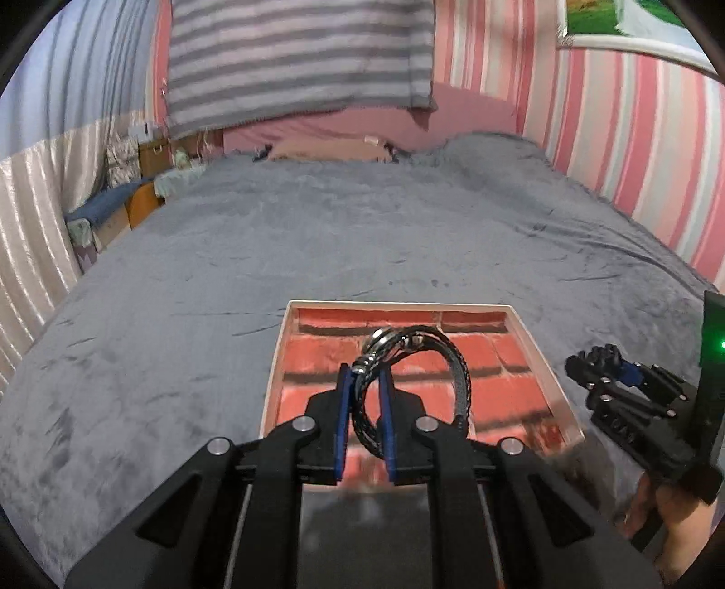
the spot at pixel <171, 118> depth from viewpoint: 48.5 in
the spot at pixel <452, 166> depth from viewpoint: 51.0 in
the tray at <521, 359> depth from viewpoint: 13.6 in
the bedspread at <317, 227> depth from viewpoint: 25.0 in
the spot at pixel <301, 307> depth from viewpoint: 14.6 in
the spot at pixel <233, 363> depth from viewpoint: 12.2 in
